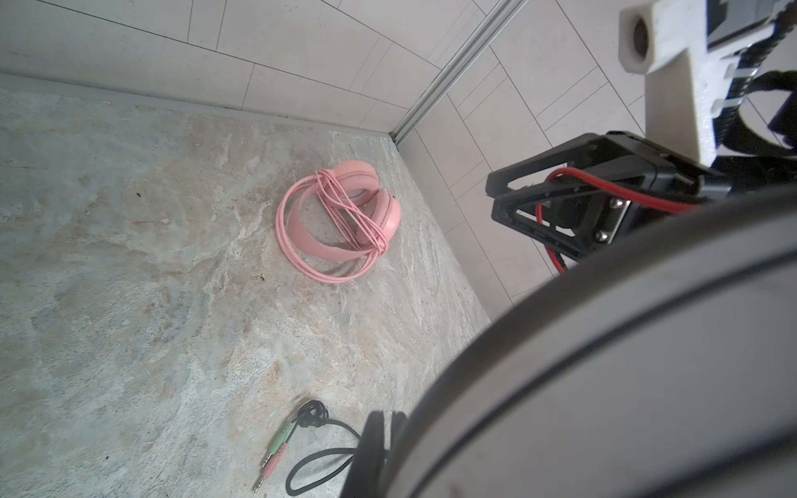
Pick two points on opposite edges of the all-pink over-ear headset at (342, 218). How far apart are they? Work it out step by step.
True span ≈ 20.9 cm
Edge pixels: (288, 259), (382, 188)
Span in the image = √((382 - 288)² + (259 - 188)²) = 118 px
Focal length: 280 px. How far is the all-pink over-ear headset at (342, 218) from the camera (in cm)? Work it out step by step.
Depth = focal length · true span / span in the image = 280 · 20.9 / 118 = 49.6 cm
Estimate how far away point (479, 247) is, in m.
0.79
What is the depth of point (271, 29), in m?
0.43
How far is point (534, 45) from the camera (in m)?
0.61
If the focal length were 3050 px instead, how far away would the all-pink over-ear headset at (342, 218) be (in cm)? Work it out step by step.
Depth = focal length · true span / span in the image = 3050 · 20.9 / 118 = 540.2 cm
